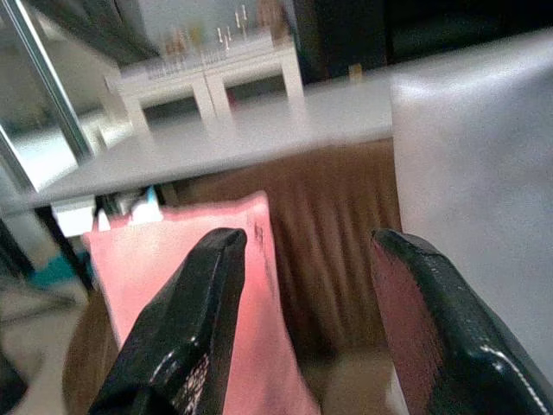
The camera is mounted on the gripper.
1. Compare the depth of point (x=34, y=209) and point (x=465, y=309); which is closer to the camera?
Point (x=465, y=309)
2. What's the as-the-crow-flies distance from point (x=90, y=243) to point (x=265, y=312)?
24.9 cm
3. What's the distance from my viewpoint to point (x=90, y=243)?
45.3 cm
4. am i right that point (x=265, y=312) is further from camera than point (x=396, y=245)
Yes
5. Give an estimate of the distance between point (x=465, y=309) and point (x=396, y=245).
2.6 cm
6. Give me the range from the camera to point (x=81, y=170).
102.5 cm
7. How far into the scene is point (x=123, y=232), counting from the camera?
45.7 cm
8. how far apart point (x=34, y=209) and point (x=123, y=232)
57.8 cm
